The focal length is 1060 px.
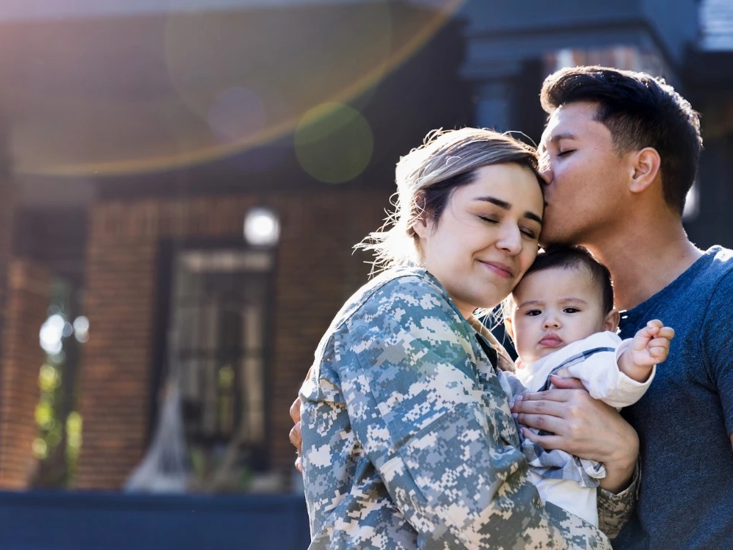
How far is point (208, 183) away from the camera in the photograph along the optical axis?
30.5 ft

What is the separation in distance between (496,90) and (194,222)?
4.32 metres

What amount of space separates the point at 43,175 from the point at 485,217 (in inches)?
301

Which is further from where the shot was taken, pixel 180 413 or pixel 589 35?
pixel 180 413

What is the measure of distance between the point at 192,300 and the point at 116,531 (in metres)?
2.90

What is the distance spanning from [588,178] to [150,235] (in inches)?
290

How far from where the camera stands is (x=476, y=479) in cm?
186

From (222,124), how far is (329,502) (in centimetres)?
613

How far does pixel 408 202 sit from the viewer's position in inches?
94.8

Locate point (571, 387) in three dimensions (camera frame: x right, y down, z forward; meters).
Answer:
(0.45, 0.25, 2.33)

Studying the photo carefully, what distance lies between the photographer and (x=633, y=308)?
2.61 metres

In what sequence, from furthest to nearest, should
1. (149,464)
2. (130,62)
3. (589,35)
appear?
(149,464) → (130,62) → (589,35)

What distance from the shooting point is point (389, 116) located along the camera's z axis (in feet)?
24.4

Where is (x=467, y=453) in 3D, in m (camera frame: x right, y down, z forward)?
(0.18, 0.32, 1.87)

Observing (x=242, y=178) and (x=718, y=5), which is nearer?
(x=718, y=5)

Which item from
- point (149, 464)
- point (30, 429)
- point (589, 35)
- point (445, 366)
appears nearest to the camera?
point (445, 366)

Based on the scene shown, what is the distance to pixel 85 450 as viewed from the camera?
9.27m

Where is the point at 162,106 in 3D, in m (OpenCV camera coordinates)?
(-1.48, -1.22, 7.67)

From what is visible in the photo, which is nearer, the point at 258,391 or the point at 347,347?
the point at 347,347

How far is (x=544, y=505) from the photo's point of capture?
2015mm

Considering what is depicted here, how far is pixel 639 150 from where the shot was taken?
2622mm

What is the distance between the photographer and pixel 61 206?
10469 mm

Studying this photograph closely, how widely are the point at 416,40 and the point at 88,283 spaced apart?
4.54 metres
